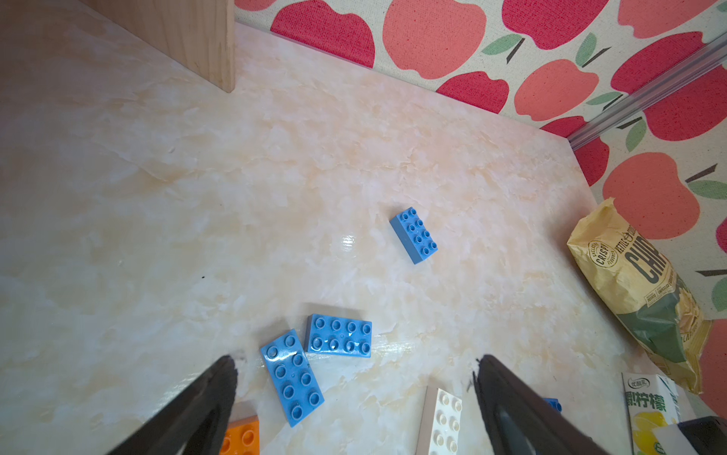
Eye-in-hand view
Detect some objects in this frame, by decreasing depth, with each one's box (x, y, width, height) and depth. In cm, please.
white yellow carton: [622, 372, 58, 83], 36.6 cm
blue toy brick: [390, 207, 48, 57], 32.7 cm
white toy brick: [416, 386, 46, 69], 24.9 cm
blue toy brick: [304, 314, 68, 44], 24.2 cm
blue toy brick: [261, 329, 63, 98], 21.8 cm

